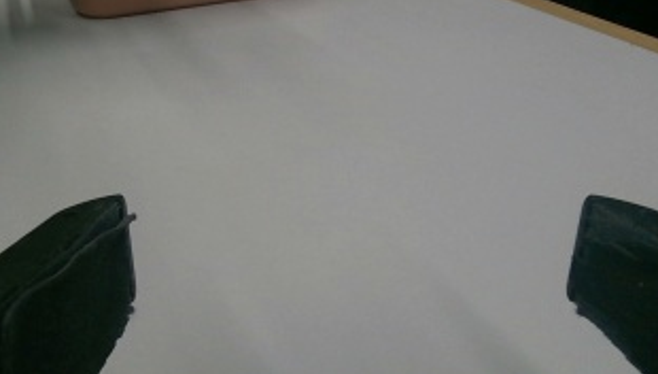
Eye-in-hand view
**Question:** Between the surface at 228,141 and the surface at 516,292, which is further from where the shot was taken?
**Answer:** the surface at 228,141

**Question:** Between the surface at 119,347 and the surface at 629,258, which is further from where the shot was taken?
**Answer:** the surface at 119,347

**Question:** Between the surface at 226,368 and the surface at 172,164, which is further from where the shot was taken?
**Answer:** the surface at 172,164

**Question:** I need to know if the surface at 465,156 is closer than 56 centimeters to the camera. Return a boolean.
**Answer:** true

